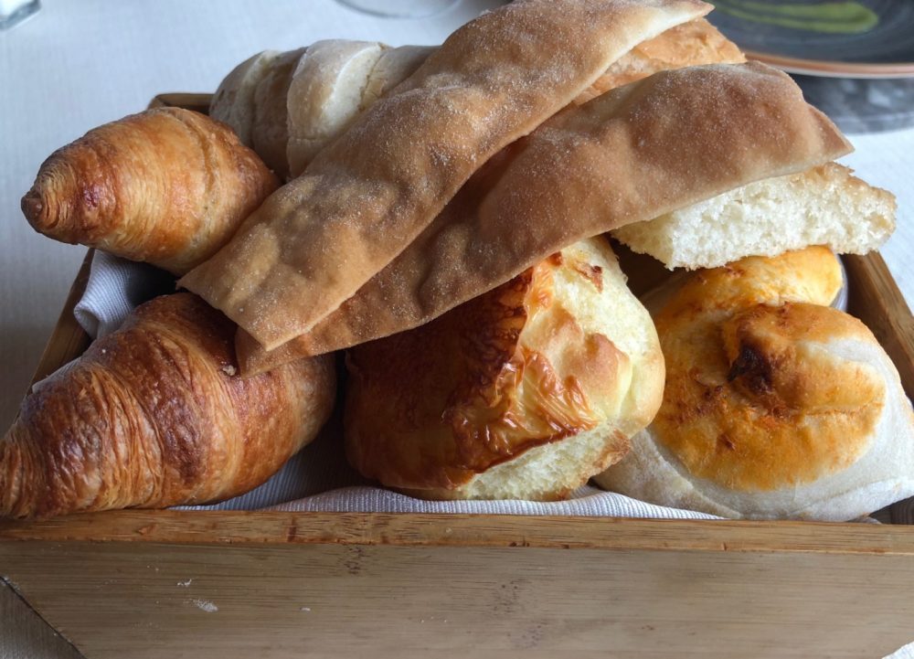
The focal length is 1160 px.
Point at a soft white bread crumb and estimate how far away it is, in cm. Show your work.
Pixel: (769, 220)
Edges: (615, 237), (895, 204)
Span in the image = √((895 − 615)² + (237 − 204)²) = 282 px
Real span ≈ 8.9 cm
Distance from the camera = focal length × real span ÷ span in the image = 1160 × 8.9 ÷ 282 = 36.6 cm
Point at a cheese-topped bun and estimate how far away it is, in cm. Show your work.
Pixel: (509, 386)
Edges: (347, 451), (652, 325)
Span in the image = √((652 − 347)² + (451 − 325)²) = 330 px
Real span ≈ 9.7 cm
Distance from the camera = focal length × real span ÷ span in the image = 1160 × 9.7 ÷ 330 = 34.1 cm
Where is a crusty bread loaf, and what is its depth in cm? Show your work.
Pixel: (585, 191)
Edges: (242, 356), (800, 90)
Span in the image = √((800 − 242)² + (356 − 90)²) = 618 px
Real span ≈ 17.6 cm
Distance from the camera = focal length × real span ÷ span in the image = 1160 × 17.6 ÷ 618 = 33.0 cm
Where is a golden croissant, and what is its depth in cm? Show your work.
Pixel: (150, 188)
Edges: (22, 199), (276, 179)
Span in the image = √((276 − 22)² + (199 − 179)²) = 255 px
Real span ≈ 7.8 cm
Distance from the camera = focal length × real span ÷ span in the image = 1160 × 7.8 ÷ 255 = 35.5 cm
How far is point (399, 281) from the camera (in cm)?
33.5
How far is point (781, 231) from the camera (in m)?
0.369
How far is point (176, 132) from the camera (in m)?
0.366
